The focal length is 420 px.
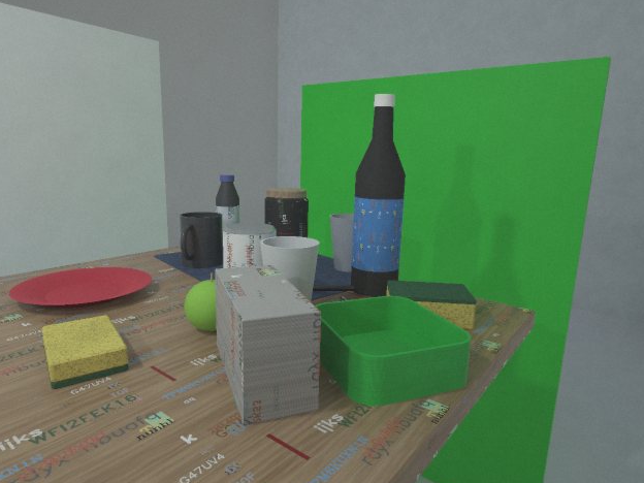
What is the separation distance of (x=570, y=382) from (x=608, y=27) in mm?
1864

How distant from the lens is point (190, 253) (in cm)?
78.0

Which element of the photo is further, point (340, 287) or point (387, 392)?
point (340, 287)

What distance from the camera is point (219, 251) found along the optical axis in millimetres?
802

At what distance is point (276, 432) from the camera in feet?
1.089

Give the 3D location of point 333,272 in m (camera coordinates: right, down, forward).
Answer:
(0.021, 0.058, 0.780)

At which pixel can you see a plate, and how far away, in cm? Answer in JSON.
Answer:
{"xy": [81, 287], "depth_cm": 65.0}

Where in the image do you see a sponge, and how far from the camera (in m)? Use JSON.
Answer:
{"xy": [83, 351], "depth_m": 0.401}

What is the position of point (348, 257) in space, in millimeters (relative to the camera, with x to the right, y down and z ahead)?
(48, 30, 780)

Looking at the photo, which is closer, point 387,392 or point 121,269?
point 387,392

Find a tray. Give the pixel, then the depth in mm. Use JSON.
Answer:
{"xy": [386, 336], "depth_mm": 506}

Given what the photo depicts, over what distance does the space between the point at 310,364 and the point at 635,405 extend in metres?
1.716

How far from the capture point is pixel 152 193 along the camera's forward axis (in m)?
1.148

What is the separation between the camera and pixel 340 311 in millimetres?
496

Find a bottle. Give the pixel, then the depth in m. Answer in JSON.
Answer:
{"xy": [378, 206], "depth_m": 0.626}

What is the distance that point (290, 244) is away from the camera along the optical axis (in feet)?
1.910

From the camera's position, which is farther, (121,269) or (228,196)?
(228,196)

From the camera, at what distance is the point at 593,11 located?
2.280 metres

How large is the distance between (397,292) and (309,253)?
0.425ft

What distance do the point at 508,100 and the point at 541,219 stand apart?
0.259 metres

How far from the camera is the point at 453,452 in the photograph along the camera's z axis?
1.090 metres
